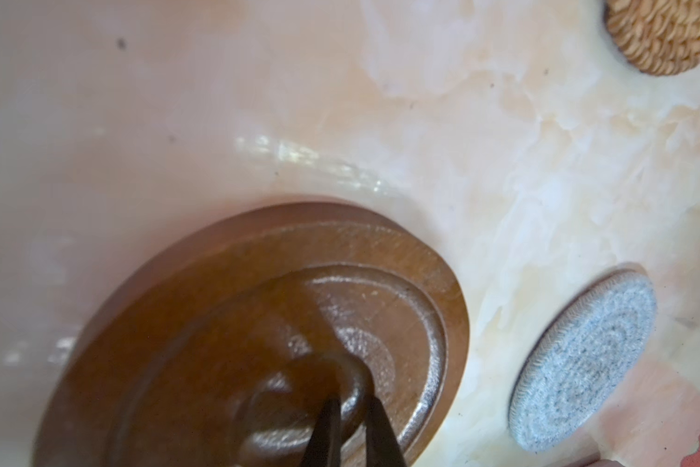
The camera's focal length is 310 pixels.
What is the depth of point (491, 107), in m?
0.09
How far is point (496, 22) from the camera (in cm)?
7.7
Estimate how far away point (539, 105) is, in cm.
9.3
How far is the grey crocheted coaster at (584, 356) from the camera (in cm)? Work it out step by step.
Actual span ≈ 10.1 cm
Edges: (516, 439), (646, 277)
Apparent span = √((646 − 516)² + (439 − 277)²) = 208 px
Distance from the camera = focal length × actual span ÷ apparent span = 310 × 10.1 ÷ 208 = 15.1 cm
